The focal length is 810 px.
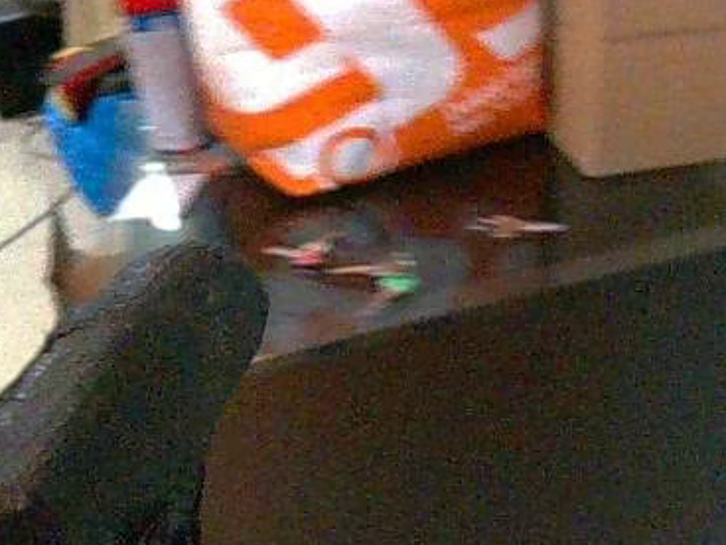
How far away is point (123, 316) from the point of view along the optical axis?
78 millimetres

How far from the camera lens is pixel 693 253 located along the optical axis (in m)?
0.553

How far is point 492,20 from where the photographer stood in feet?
2.081

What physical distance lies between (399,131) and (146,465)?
0.600 m

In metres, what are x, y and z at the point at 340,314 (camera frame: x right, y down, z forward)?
(-0.014, 0.028, 0.536)

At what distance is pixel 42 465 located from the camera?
64 millimetres

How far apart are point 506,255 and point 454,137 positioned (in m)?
0.151

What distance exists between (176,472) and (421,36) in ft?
1.909

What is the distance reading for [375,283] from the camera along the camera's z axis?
0.561m

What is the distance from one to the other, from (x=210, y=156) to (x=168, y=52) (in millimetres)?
101

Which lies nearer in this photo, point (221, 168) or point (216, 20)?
point (216, 20)

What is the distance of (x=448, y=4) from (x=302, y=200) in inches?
7.81

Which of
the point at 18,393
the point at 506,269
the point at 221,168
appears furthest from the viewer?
the point at 221,168

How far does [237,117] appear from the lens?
2.144 feet

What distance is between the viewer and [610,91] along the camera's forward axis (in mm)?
613

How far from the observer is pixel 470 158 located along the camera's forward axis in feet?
2.316

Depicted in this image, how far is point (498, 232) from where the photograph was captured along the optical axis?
1.964ft

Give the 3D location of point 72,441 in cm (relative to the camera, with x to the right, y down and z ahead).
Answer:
(-2.3, 1.3, 6.6)

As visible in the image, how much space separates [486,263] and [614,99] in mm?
179

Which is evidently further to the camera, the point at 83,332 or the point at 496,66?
the point at 496,66

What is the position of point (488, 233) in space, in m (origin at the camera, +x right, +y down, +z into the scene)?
(0.095, -0.029, 0.600)

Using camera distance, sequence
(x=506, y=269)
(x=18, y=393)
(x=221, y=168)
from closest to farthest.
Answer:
(x=18, y=393) < (x=506, y=269) < (x=221, y=168)

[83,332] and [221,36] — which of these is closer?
[83,332]
